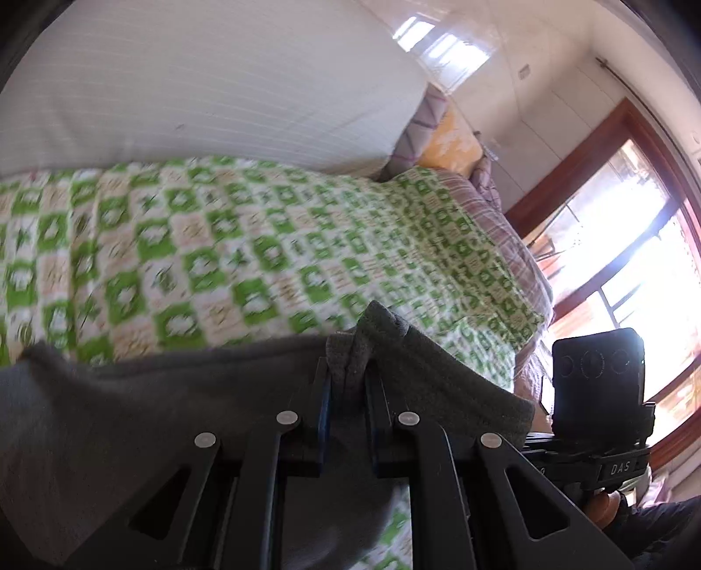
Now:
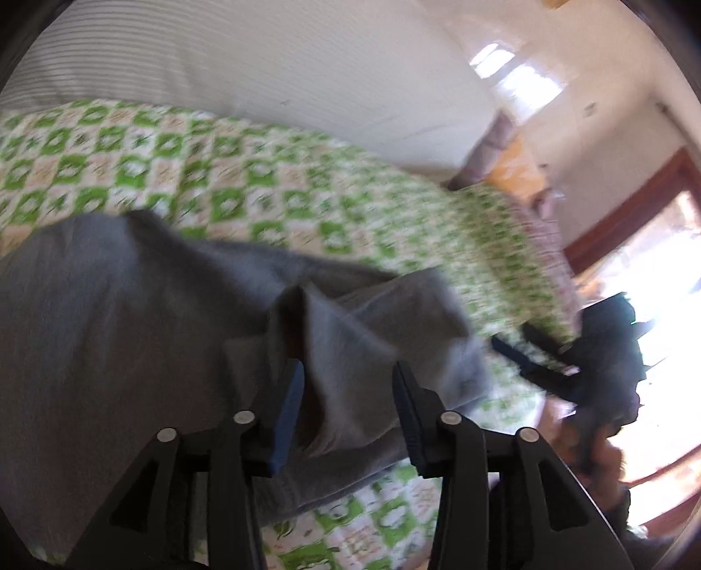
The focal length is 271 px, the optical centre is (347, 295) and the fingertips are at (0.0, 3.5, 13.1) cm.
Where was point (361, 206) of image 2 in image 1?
[281, 243]
